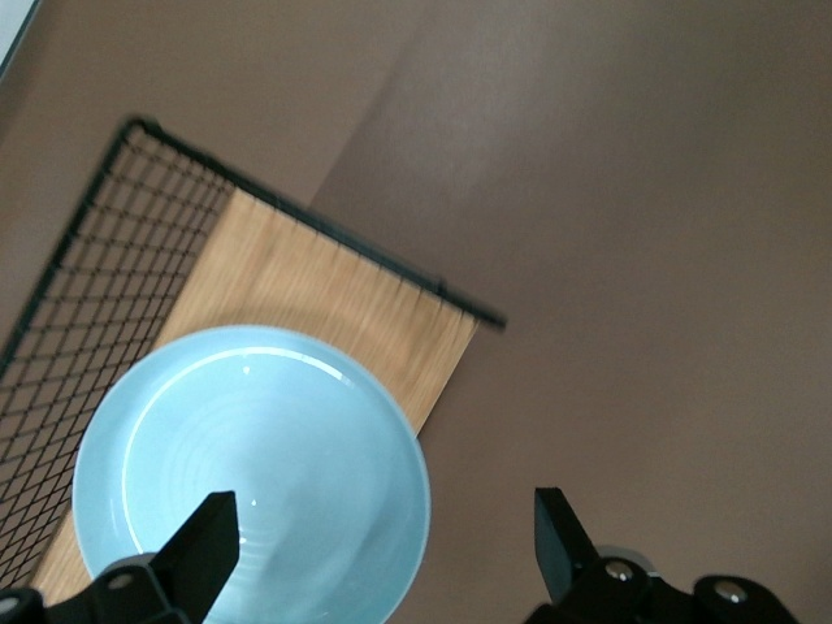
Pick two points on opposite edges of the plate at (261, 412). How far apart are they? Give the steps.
Real size ≈ 17.9 cm
Edges: (74, 475), (425, 475)
Apparent size = 425 - 74 = 351 px
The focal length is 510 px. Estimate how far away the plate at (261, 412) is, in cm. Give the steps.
Depth = focal length · real size / apparent size = 510 · 17.9 / 351 = 26.0 cm
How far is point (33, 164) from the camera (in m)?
0.43
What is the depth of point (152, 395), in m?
0.26
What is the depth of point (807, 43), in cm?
41.5
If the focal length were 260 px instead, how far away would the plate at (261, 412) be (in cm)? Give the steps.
Depth = focal length · real size / apparent size = 260 · 17.9 / 351 = 13.3 cm
